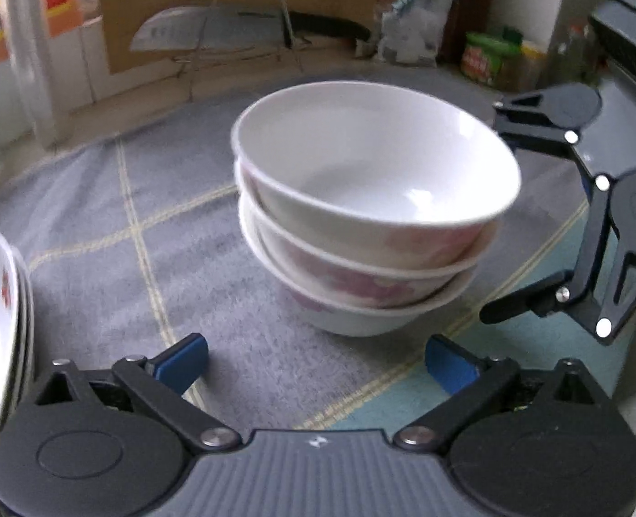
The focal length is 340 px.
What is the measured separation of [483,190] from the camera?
131 millimetres

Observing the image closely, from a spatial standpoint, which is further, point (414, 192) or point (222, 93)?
point (222, 93)

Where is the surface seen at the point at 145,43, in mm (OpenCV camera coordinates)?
(-174, -215, 257)

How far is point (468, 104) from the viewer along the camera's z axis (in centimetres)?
38.0

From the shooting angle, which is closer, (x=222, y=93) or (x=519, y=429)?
(x=519, y=429)

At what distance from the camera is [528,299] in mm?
144

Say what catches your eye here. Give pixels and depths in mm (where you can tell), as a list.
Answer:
- white pole (30, 56)
- wire rack (247, 27)
- grey-blue mat (139, 233): 192 mm

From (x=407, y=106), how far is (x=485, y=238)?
86mm

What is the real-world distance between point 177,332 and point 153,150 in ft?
0.582

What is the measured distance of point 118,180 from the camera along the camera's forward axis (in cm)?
22.5

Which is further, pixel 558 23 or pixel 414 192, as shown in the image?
pixel 558 23

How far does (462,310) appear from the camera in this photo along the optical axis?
0.574 ft

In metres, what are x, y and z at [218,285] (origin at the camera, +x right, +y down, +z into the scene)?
(-0.052, 0.014, 0.173)

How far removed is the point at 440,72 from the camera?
45.9cm

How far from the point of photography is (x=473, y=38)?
419 mm

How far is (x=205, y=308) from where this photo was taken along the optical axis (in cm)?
16.3

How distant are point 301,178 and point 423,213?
0.201 ft

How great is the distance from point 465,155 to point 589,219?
0.235 feet
